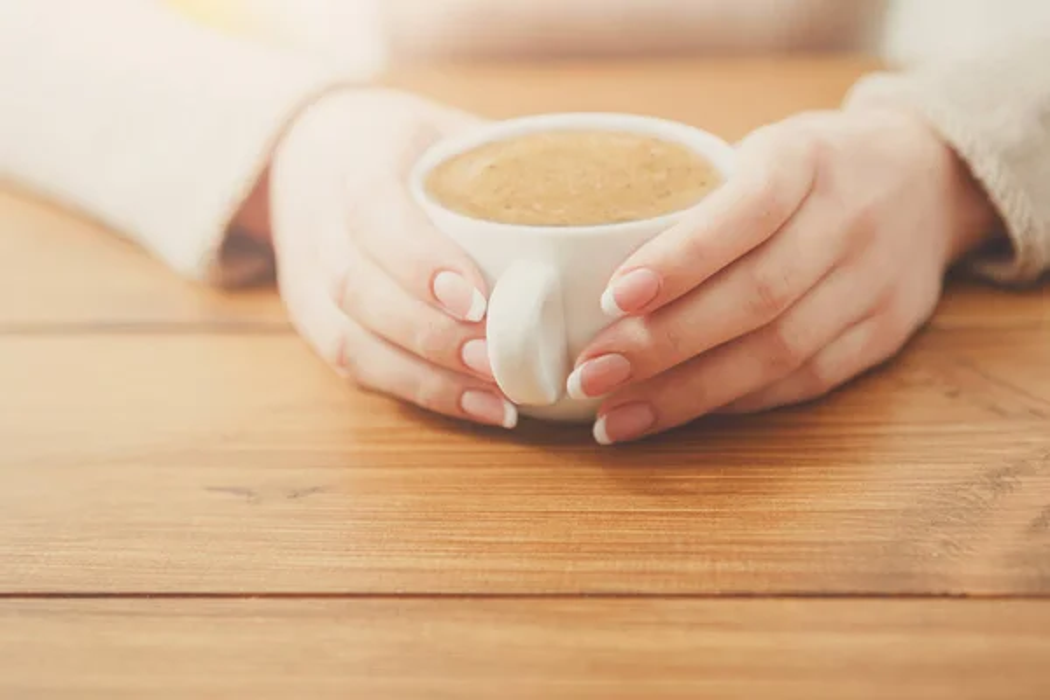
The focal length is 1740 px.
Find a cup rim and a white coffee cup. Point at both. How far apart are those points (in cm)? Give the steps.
Cup rim: pixel (567, 123), depth: about 50.9 cm
White coffee cup: pixel (550, 265), depth: about 44.4 cm
Difference in the image plane: about 4.5 cm
Depth difference = 50.9 - 44.4 = 6.5 cm
Distance = sqrt(difference in the image plane^2 + depth difference^2) = sqrt(4.5^2 + 6.5^2) = 7.9 cm
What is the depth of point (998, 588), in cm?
41.0
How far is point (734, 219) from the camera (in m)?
0.46
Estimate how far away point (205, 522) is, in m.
0.45
